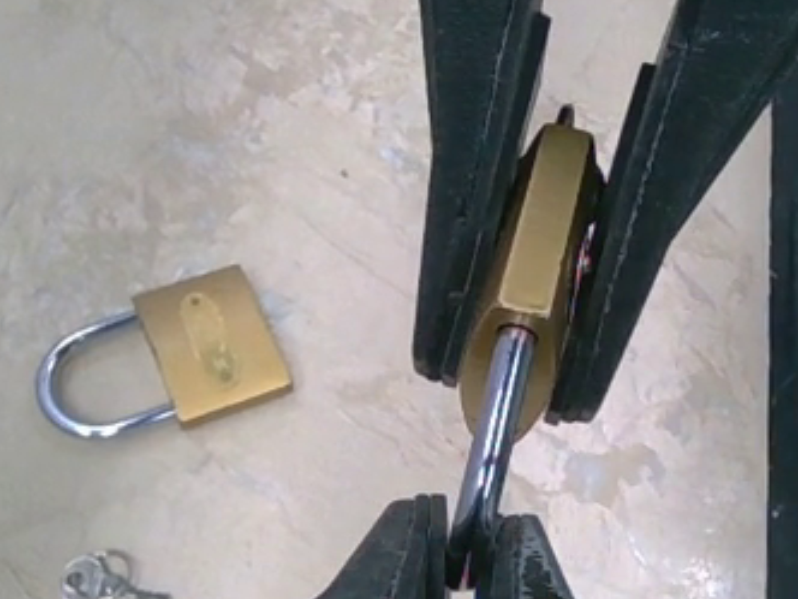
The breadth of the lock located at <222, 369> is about six centimetres.
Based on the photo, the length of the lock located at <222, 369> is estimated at ten centimetres.
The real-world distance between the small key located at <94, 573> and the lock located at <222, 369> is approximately ten centimetres.
